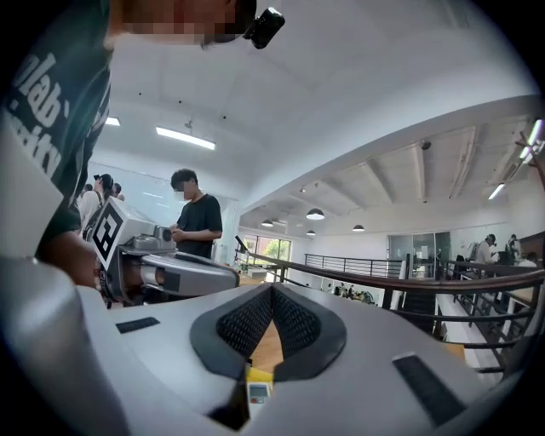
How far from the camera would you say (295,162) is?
1959mm

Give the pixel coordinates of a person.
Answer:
[197,218]

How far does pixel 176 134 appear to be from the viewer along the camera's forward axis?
1.829 meters

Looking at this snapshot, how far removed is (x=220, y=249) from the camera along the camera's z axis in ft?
12.578

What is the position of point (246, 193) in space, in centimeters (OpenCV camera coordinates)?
(-74.9, -69.7, 365.2)

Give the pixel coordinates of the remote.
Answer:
[258,394]

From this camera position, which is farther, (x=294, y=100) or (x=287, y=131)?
(x=287, y=131)

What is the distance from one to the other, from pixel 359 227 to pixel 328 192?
197.8 centimetres

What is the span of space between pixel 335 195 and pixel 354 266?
12.094 feet

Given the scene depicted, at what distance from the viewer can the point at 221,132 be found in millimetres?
2718

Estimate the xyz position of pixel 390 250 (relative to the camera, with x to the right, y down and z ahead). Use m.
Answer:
(5.190, 1.455, 4.391)

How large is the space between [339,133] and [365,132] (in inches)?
14.70

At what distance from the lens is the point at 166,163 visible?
2584mm

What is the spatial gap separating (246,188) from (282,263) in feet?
8.631

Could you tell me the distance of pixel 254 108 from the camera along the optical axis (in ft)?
7.020

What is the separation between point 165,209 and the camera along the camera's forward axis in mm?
2756

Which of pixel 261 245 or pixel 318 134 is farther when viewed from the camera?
pixel 261 245

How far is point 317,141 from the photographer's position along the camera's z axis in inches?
63.24

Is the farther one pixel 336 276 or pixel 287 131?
pixel 287 131
